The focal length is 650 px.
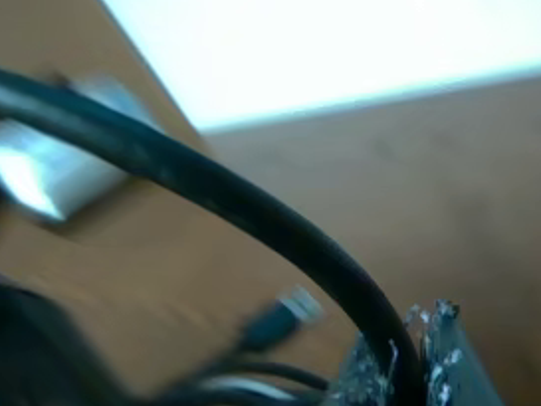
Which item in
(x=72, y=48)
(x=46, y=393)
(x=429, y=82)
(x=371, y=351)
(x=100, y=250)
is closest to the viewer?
(x=371, y=351)

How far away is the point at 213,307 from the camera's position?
1.966 ft

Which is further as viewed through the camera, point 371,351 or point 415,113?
point 415,113

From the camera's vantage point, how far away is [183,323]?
0.608 m

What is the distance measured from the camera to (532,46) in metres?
0.560

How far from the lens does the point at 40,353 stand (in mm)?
184

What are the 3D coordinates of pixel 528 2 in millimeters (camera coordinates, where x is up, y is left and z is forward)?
(178, -229, 532)

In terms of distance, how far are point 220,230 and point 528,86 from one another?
36.8 cm

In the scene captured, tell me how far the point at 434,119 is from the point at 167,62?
520 mm

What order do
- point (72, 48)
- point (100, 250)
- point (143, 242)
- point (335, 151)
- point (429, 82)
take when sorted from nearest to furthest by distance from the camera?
1. point (429, 82)
2. point (335, 151)
3. point (143, 242)
4. point (100, 250)
5. point (72, 48)

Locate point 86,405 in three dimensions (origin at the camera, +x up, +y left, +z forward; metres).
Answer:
(-0.053, 0.047, 0.189)

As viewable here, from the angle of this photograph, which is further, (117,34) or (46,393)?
(117,34)

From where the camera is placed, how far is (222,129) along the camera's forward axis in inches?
41.58

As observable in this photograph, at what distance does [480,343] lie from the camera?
0.365m

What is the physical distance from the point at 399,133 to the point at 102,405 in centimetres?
54.0

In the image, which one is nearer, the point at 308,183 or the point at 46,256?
the point at 308,183

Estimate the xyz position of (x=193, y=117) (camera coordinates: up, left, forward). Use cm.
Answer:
(14.2, 12.1, 109.4)

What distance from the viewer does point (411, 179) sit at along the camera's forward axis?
1.902ft

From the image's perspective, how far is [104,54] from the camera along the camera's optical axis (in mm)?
1033

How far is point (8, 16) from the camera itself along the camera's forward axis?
0.966 meters

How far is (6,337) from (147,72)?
92.9cm

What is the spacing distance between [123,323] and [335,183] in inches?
9.91

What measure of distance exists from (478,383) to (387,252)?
1.436 feet
